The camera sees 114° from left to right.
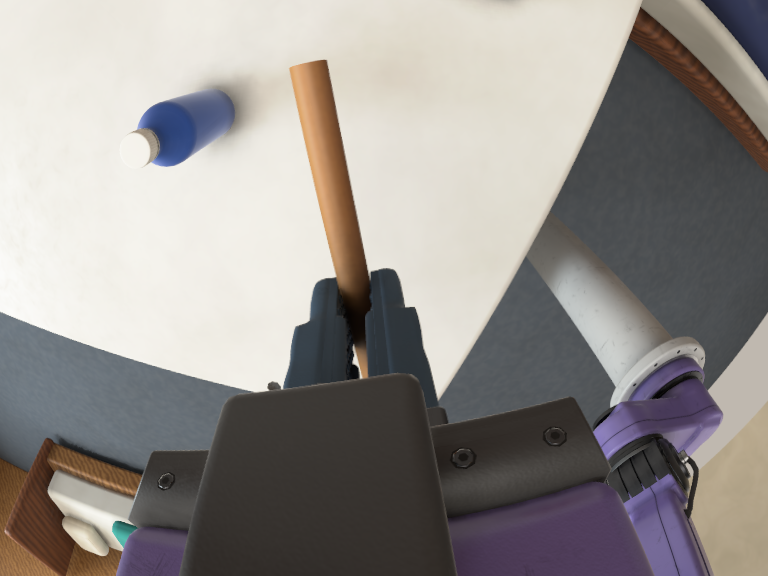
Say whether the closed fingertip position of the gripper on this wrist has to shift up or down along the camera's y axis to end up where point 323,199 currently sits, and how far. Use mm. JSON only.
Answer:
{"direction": "up", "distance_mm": 35}

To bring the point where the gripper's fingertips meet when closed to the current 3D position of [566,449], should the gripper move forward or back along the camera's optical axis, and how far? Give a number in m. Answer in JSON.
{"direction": "back", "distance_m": 0.097}

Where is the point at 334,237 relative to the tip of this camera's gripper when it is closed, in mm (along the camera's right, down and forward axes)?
(-7, -23, -28)

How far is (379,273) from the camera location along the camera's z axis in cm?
14.6

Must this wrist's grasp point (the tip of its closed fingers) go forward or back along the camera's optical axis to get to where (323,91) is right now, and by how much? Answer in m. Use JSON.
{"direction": "back", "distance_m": 0.052}

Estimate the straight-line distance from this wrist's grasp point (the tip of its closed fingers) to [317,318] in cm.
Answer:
3.4

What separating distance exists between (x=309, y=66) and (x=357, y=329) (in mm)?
96

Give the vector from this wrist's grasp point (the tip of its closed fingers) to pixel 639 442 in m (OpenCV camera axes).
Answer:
(0.269, 0.151, 0.155)

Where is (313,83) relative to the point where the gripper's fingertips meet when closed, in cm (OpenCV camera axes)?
(-1.2, -6.7, -5.5)

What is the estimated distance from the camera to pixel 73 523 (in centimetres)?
180.4

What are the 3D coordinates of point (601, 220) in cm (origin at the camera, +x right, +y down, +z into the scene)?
(88.3, -27.4, 138.6)

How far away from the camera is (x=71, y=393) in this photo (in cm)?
174.9

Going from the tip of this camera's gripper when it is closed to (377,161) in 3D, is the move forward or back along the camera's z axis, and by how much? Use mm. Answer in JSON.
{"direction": "forward", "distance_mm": 323}

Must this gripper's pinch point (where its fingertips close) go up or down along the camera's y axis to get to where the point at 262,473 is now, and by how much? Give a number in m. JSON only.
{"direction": "down", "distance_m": 0.017}

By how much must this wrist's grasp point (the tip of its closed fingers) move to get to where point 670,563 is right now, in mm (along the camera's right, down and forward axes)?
(230, 207, 28)

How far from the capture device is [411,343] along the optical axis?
10.9cm

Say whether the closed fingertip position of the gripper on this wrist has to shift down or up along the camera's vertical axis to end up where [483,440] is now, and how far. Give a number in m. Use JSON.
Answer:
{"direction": "down", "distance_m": 0.022}

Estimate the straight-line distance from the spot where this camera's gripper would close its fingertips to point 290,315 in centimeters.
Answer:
47.1
